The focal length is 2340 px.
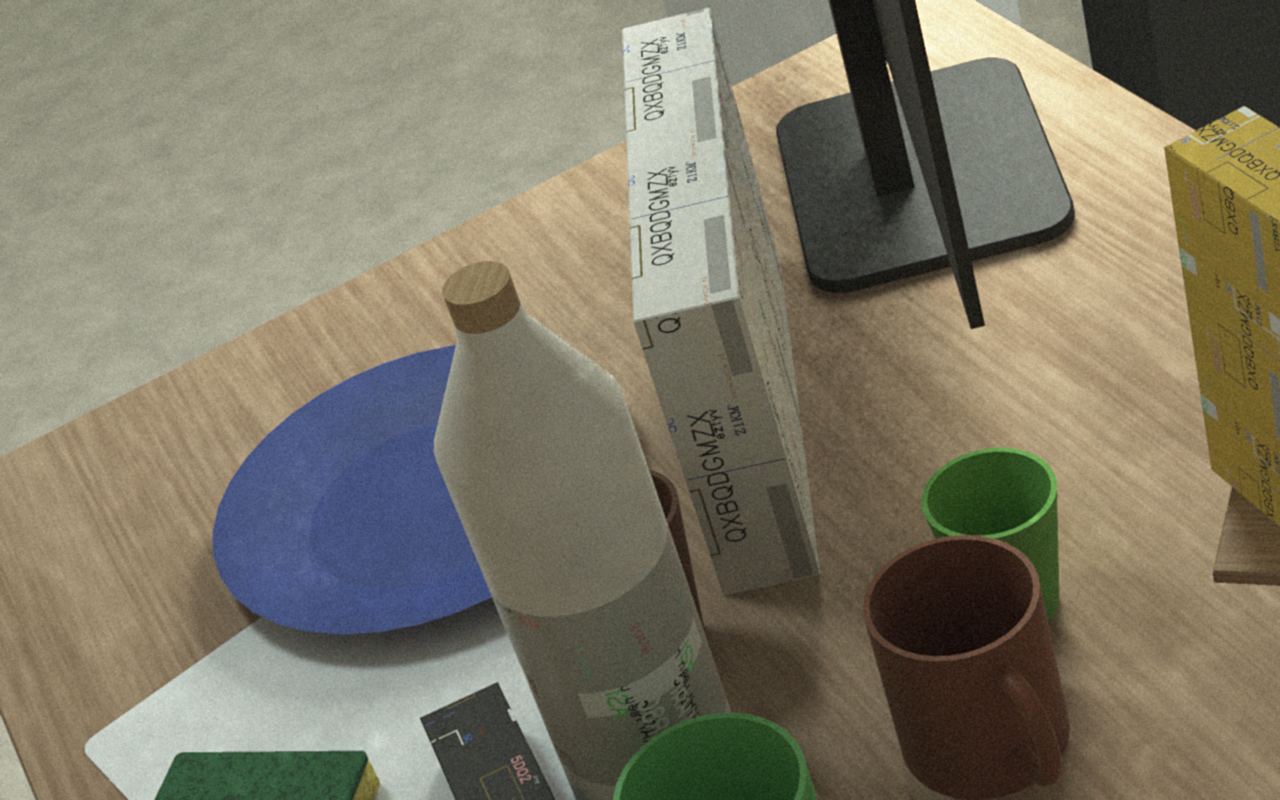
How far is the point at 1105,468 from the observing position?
1266 millimetres

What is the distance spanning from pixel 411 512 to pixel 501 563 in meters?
0.353

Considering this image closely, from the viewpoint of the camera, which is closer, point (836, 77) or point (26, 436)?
point (836, 77)

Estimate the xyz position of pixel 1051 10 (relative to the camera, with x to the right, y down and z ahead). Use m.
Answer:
(0.569, -0.539, 3.237)

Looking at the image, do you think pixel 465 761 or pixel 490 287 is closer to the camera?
pixel 490 287

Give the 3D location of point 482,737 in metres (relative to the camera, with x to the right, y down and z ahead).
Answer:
(-0.079, 0.169, 1.175)

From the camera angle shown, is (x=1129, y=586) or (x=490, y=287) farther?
(x=1129, y=586)

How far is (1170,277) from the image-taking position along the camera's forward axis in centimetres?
138.0

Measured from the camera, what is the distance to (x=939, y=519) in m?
1.181

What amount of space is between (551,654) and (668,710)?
0.067m

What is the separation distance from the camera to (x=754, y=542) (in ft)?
4.078

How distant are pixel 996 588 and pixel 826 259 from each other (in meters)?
0.390

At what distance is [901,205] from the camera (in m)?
1.492

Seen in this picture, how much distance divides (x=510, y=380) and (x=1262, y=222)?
1.042ft

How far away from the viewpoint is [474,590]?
4.256 feet

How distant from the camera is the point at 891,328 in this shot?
141.2 centimetres

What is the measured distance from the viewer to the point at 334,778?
1.197 metres
